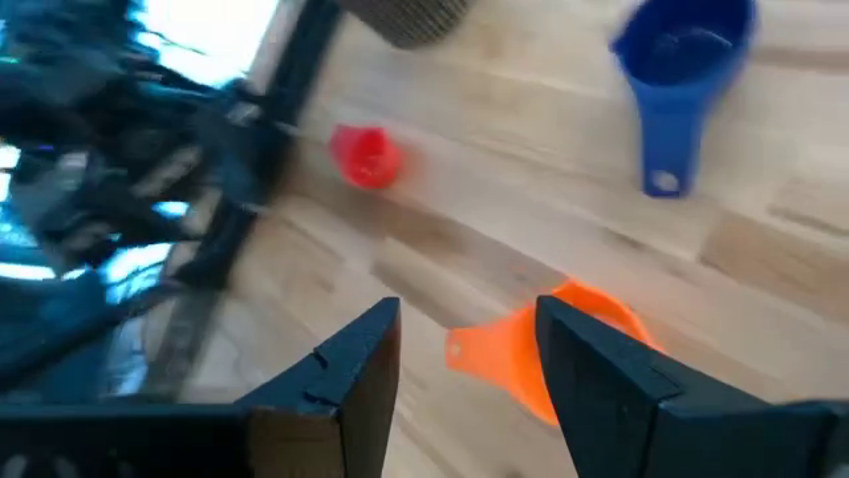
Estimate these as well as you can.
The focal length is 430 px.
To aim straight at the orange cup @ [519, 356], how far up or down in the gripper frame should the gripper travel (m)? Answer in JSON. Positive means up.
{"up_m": -0.111}
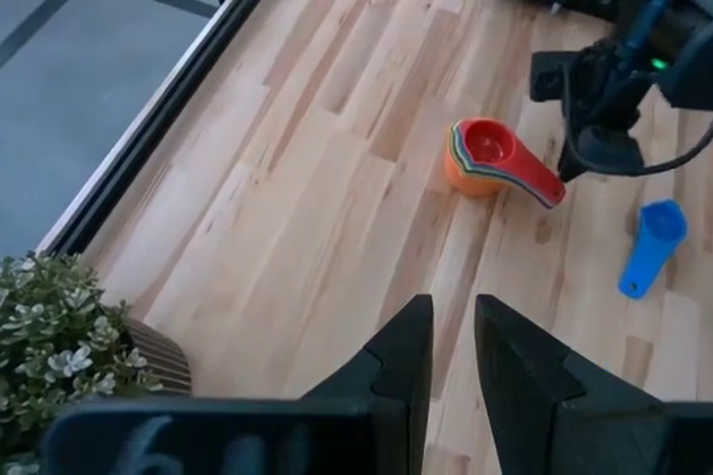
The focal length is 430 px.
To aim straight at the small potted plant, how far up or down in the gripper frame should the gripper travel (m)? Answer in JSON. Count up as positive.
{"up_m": -0.079}
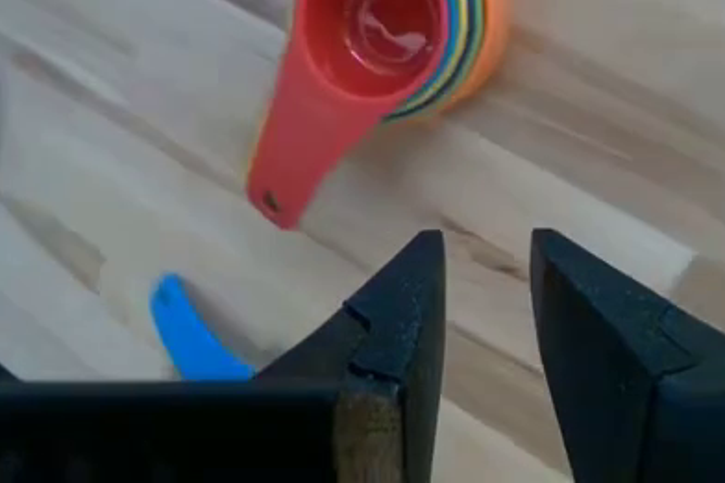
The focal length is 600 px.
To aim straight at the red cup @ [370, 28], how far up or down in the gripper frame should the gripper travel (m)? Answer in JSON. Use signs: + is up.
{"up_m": 0.018}
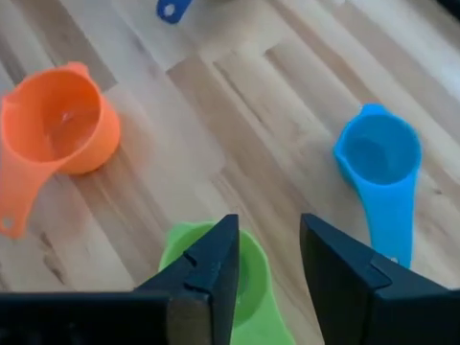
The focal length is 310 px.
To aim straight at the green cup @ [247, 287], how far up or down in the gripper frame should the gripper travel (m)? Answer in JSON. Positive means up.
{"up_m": -0.102}
